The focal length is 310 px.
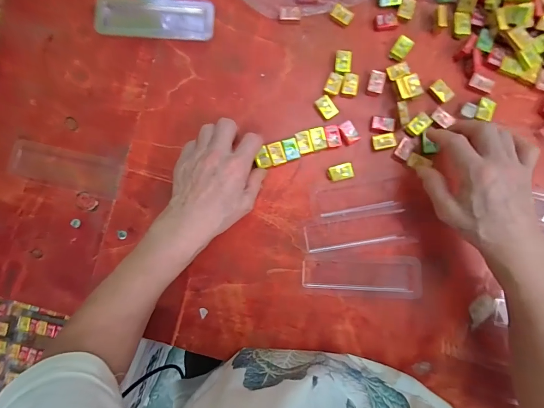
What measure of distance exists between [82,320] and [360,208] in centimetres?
30.0

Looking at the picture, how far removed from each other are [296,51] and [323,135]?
11.0 cm

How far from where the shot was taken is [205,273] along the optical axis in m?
0.355

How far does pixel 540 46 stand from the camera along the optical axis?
0.354 meters

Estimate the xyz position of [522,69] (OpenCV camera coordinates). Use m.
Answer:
(0.291, -0.157, 0.355)

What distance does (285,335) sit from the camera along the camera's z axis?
14.09 inches

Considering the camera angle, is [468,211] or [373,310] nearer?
[468,211]

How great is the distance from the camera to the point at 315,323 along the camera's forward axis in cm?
35.3

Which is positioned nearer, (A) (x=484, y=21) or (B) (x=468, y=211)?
(B) (x=468, y=211)

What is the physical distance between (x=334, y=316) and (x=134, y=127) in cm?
32.6

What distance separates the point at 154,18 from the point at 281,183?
0.251 metres

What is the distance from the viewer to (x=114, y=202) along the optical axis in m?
0.362

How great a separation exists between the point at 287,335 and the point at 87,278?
0.244 metres

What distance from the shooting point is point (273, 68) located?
0.367 m

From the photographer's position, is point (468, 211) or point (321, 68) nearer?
point (468, 211)

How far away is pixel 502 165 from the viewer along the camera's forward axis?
27.5cm

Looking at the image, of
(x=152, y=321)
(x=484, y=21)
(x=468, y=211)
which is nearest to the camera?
(x=468, y=211)

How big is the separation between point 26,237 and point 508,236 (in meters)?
0.508

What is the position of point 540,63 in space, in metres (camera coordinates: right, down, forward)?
(0.307, -0.162, 0.351)

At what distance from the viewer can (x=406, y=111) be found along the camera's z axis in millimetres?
346

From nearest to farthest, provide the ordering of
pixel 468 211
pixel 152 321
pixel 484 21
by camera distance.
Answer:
pixel 468 211
pixel 152 321
pixel 484 21

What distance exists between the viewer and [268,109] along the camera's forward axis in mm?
372

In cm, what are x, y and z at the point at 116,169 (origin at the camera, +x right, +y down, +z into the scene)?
(-18.6, -4.2, 36.3)
